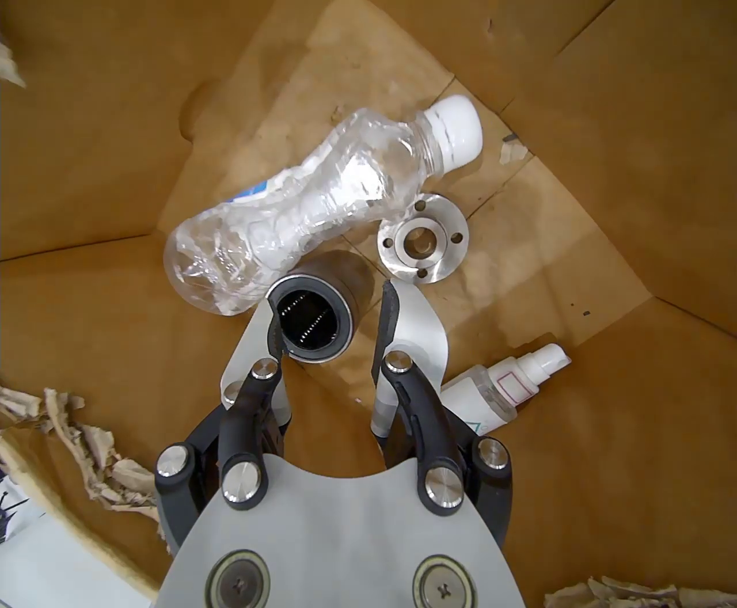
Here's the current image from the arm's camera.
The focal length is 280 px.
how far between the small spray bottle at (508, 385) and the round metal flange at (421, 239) 112 millimeters.
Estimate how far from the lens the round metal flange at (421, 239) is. 190 millimeters.
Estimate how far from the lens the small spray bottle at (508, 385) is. 178 millimeters.
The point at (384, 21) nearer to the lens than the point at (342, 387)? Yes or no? Yes.
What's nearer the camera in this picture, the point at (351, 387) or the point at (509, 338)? The point at (509, 338).
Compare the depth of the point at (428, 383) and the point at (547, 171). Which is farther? The point at (547, 171).
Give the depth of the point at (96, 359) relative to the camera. 147 millimeters.
